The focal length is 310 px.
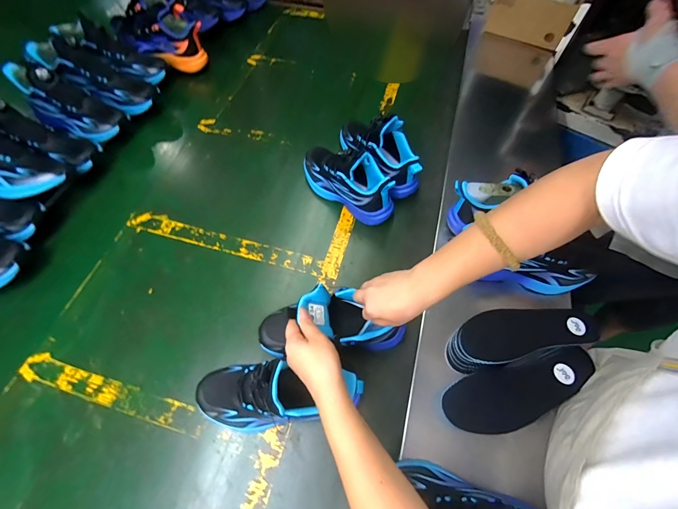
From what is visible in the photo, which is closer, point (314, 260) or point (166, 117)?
point (314, 260)

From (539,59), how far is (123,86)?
117.3 centimetres

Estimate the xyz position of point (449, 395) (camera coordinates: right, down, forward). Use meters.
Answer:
(0.157, 0.201, 0.443)

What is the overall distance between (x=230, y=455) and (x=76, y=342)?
0.336 metres

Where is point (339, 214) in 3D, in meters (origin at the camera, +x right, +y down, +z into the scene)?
(0.001, -0.083, 0.655)

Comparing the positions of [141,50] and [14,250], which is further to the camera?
[141,50]

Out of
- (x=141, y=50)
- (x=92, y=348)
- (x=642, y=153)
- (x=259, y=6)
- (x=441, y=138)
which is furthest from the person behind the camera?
(x=259, y=6)

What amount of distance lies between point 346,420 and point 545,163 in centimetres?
125.9

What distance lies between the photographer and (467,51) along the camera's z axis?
1058mm

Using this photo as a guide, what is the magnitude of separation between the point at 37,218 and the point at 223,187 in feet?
1.147

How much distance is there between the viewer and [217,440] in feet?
1.509

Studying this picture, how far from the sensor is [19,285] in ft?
1.952

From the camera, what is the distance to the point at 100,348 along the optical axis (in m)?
0.530

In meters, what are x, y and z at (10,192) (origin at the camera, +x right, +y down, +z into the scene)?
(-0.631, -0.119, 0.598)

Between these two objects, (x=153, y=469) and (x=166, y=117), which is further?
(x=166, y=117)

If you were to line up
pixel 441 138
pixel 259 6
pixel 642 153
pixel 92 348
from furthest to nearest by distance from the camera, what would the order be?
pixel 259 6 > pixel 441 138 > pixel 92 348 > pixel 642 153

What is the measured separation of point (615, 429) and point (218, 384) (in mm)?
437

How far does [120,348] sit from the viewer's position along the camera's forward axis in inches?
20.83

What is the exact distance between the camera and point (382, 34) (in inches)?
45.02

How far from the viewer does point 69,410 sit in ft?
1.597

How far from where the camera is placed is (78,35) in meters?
0.775

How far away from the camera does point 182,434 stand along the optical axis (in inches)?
18.26

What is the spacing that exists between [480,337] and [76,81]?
1047 millimetres
